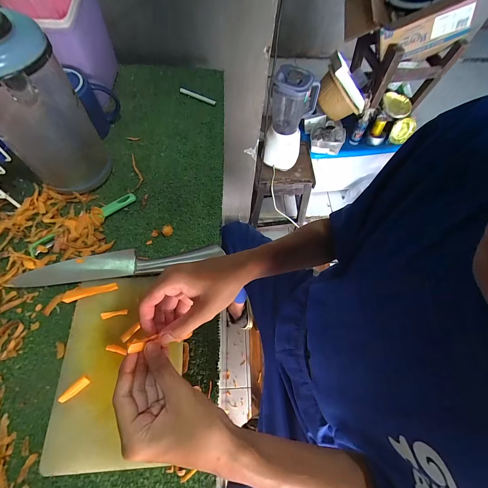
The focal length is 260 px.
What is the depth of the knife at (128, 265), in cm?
37.9
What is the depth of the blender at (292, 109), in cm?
107.8
